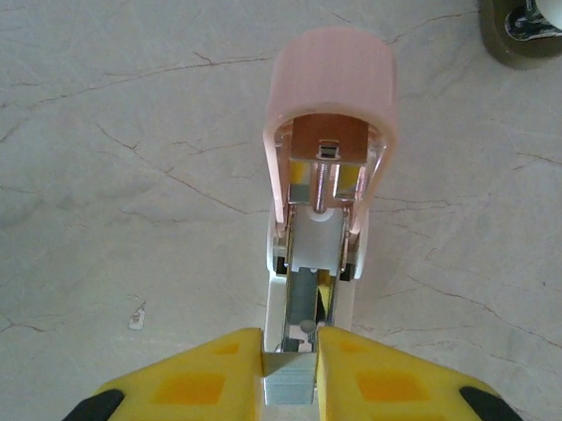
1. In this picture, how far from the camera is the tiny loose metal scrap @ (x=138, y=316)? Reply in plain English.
The photo places the tiny loose metal scrap @ (x=138, y=316) at a depth of 139 millimeters.
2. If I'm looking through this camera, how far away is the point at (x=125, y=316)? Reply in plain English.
Measured from the camera, the point at (x=125, y=316) is 140 millimeters away.
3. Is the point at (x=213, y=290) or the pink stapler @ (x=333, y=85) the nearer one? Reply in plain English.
From the camera's viewpoint, the closer of the point at (x=213, y=290) and the pink stapler @ (x=333, y=85) is the pink stapler @ (x=333, y=85).
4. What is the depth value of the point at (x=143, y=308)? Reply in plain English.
The range from the camera to the point at (x=143, y=308) is 139 millimeters.
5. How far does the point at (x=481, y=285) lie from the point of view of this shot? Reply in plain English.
Measured from the camera, the point at (x=481, y=285) is 127 millimeters away.
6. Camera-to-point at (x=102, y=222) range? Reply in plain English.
The z-distance from the camera to the point at (x=102, y=222) is 137 millimeters.
